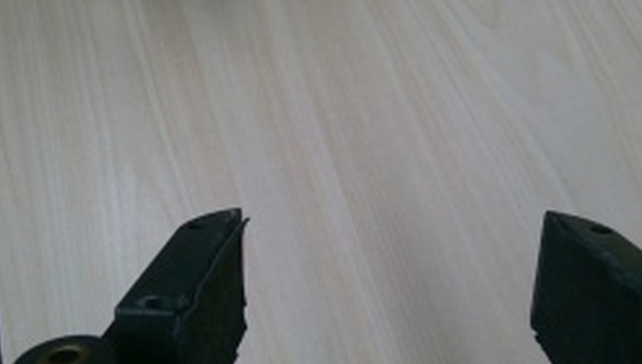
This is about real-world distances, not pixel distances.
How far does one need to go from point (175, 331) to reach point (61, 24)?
25.8 centimetres

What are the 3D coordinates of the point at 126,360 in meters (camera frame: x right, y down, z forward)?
(-0.024, 0.022, 0.069)

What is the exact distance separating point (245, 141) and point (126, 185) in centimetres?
5.4

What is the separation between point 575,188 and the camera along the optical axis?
219 mm

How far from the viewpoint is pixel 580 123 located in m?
0.230

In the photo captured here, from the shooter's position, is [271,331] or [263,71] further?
[263,71]

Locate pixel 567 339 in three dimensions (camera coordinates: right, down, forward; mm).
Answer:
(39, 25, 87)

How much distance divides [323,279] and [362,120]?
70 millimetres

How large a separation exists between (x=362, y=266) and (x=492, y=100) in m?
0.090

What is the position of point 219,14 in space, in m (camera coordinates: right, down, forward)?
(-0.048, -0.079, 0.273)

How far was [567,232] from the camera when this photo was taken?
3.52 inches

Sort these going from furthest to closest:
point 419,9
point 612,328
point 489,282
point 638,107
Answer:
point 419,9 > point 638,107 > point 489,282 > point 612,328

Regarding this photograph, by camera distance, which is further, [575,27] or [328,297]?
[575,27]

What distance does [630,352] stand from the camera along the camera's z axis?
0.071 metres

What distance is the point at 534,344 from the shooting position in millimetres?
198

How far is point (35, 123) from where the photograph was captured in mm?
261

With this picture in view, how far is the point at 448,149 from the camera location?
232mm

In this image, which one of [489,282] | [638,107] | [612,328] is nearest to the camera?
[612,328]

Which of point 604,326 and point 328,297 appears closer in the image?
point 604,326

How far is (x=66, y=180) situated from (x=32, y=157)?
0.022m

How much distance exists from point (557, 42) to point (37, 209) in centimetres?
23.5

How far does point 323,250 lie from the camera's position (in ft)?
0.727

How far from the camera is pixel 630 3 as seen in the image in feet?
0.816
